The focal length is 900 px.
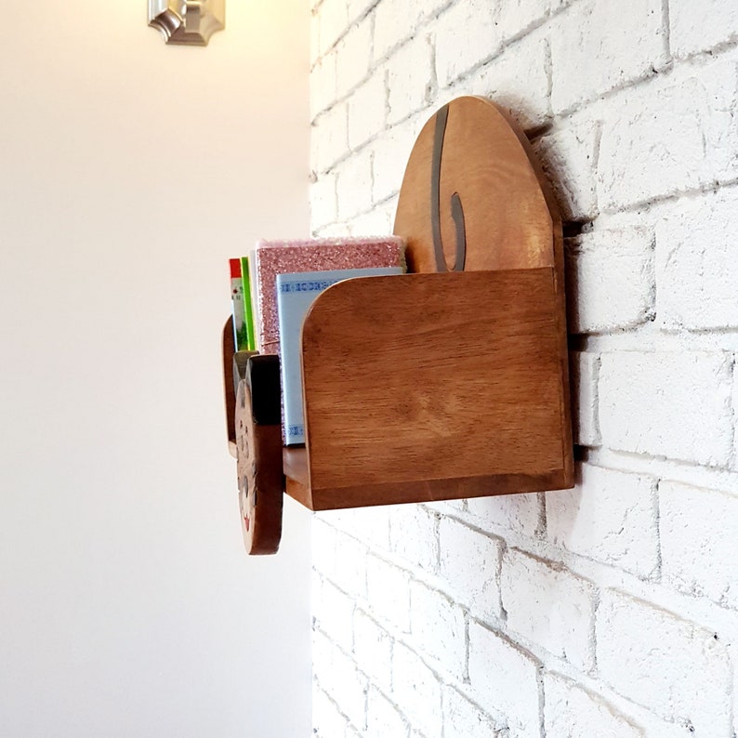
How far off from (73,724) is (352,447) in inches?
40.3

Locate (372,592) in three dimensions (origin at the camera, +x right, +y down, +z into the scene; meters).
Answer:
(0.00, 0.30, 1.20)

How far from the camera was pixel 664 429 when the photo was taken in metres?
0.61

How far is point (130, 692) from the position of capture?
142 centimetres

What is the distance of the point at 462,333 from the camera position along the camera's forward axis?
0.64 m

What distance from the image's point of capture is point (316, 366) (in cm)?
61

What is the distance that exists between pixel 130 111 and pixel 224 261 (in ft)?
0.90

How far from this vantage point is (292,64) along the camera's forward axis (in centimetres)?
148

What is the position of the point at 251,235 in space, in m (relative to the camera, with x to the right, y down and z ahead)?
(-0.19, -0.22, 1.47)

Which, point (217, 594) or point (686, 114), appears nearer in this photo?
point (686, 114)

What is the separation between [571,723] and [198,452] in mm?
853

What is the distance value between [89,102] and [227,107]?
21cm

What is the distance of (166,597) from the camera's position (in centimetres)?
143

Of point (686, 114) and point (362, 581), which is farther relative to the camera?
point (362, 581)

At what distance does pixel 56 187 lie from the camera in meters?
1.38

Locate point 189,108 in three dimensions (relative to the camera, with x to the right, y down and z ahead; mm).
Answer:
(-287, -416, 1433)

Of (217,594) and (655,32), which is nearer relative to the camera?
(655,32)

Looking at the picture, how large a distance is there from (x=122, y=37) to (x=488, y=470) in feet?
3.51

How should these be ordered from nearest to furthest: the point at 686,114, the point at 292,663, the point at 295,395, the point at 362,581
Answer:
the point at 686,114 → the point at 295,395 → the point at 362,581 → the point at 292,663

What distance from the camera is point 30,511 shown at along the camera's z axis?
1.37m

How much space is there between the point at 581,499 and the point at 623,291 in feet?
0.56

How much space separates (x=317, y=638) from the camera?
1452 mm

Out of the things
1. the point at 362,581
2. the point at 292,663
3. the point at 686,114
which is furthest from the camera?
the point at 292,663
